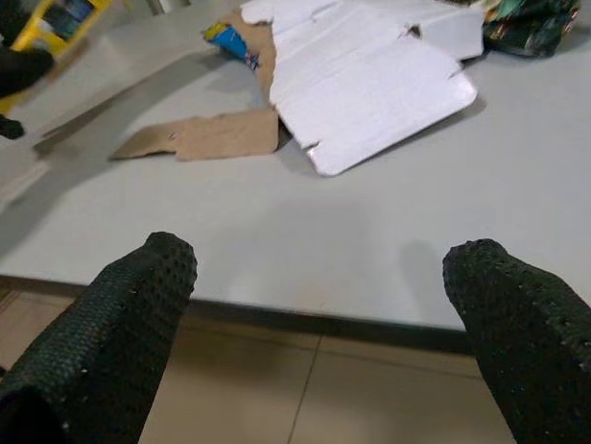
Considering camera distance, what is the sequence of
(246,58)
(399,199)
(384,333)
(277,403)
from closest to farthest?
1. (384,333)
2. (399,199)
3. (246,58)
4. (277,403)

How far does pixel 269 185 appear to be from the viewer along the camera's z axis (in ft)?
0.69

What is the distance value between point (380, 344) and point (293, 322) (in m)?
0.03

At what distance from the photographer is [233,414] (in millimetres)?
843

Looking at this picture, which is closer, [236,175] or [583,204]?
[583,204]

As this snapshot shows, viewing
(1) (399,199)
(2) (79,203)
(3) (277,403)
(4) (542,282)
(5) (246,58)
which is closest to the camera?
(4) (542,282)

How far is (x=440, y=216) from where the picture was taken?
0.515 ft

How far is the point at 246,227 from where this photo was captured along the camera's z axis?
0.621 ft

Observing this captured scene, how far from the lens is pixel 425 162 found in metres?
0.18

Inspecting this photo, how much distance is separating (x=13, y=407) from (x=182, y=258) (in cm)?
4.6

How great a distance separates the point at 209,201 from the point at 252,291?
0.246ft

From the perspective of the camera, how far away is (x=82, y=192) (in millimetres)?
270

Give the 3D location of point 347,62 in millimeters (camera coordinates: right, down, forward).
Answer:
(32, -99, 238)

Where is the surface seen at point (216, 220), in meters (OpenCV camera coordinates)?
(-0.041, -0.001, 0.200)

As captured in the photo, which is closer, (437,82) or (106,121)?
(437,82)

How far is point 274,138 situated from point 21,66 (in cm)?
18.4

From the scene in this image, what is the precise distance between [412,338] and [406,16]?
0.22 meters

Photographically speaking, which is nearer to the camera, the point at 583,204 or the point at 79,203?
the point at 583,204

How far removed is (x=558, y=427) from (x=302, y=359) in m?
0.87

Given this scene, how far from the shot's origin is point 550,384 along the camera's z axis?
0.207ft

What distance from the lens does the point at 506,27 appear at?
23.2cm

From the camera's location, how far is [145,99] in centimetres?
38.2

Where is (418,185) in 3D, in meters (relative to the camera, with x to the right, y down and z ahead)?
(0.056, -0.016, 0.174)
